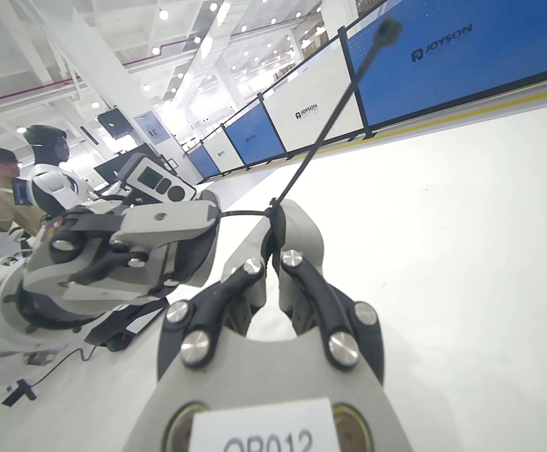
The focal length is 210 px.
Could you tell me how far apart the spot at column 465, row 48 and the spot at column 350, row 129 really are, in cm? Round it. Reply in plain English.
Going straight from the spot at column 465, row 48 to the spot at column 350, row 129 covers 113 cm.
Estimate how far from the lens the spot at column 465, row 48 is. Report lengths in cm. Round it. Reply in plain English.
Seen from the camera, the spot at column 465, row 48 lies at a depth of 154 cm.
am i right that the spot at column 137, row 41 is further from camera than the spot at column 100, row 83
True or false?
True.
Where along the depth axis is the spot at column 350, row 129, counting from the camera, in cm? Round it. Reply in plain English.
The estimated depth of the spot at column 350, row 129 from the camera is 252 cm.
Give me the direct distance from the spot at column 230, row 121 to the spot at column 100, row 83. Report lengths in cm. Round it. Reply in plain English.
The spot at column 100, row 83 lies at a distance from the spot at column 230, row 121 of about 323 cm.
